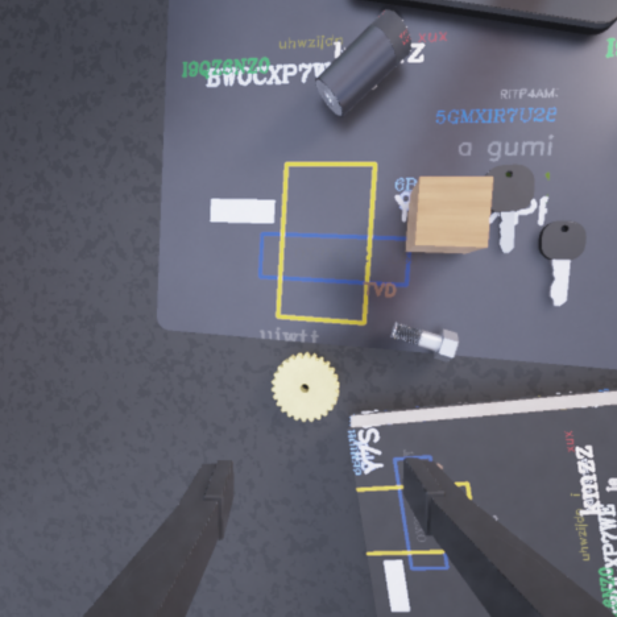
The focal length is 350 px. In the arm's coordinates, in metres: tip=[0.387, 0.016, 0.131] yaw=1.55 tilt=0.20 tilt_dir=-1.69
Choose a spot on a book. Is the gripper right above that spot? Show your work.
Book: pixel (557, 491)
Where the gripper would land: (333, 399)
Error right in the image ≈ 0.118 m
Error up in the image ≈ -0.038 m
Image right, in the arm's axes = (cos(yaw), sin(yaw)) = (cos(1.55), sin(1.55)) = (0.021, 1.000)
Image up, in the arm's axes = (-sin(yaw), cos(yaw)) = (-1.000, 0.021)
Move = error right * image right + error up * image up = 0.118 * (0.021, 1.000) + (-0.038) * (-1.000, 0.021) = (0.040, 0.117) m
Goal = tip + move = (0.387, 0.016) + (0.040, 0.117) = (0.427, 0.133) m
Distance to move = sqrt(0.040^2 + 0.117^2) = 0.124 m
Lined up (within 0.02 m)? 0.124 >= 0.02, so no
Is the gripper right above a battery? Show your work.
Battery: pixel (364, 62)
Where the gripper would land: (333, 399)
Error right in the image ≈ 0.018 m
Error up in the image ≈ 0.191 m
Image right, in the arm's axes = (cos(yaw), sin(yaw)) = (cos(1.55), sin(1.55)) = (0.021, 1.000)
Image up, in the arm's axes = (-sin(yaw), cos(yaw)) = (-1.000, 0.021)
Move = error right * image right + error up * image up = 0.018 * (0.021, 1.000) + 0.191 * (-1.000, 0.021) = (-0.191, 0.022) m
Goal = tip + move = (0.387, 0.016) + (-0.191, 0.022) = (0.196, 0.038) m
Distance to move = sqrt((-0.191)^2 + 0.022^2) = 0.192 m
Lined up (within 0.02 m)? 0.192 >= 0.02, so no
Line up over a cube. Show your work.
Cube: pixel (448, 214)
Where the gripper would land: (333, 399)
Error right in the image ≈ 0.060 m
Error up in the image ≈ 0.106 m
Image right, in the arm's axes = (cos(yaw), sin(yaw)) = (cos(1.55), sin(1.55)) = (0.021, 1.000)
Image up, in the arm's axes = (-sin(yaw), cos(yaw)) = (-1.000, 0.021)
Move = error right * image right + error up * image up = 0.060 * (0.021, 1.000) + 0.106 * (-1.000, 0.021) = (-0.105, 0.062) m
Goal = tip + move = (0.387, 0.016) + (-0.105, 0.062) = (0.282, 0.078) m
Distance to move = sqrt((-0.105)^2 + 0.062^2) = 0.122 m
Lined up to begin with (within 0.02 m)? 0.122 >= 0.02, so no
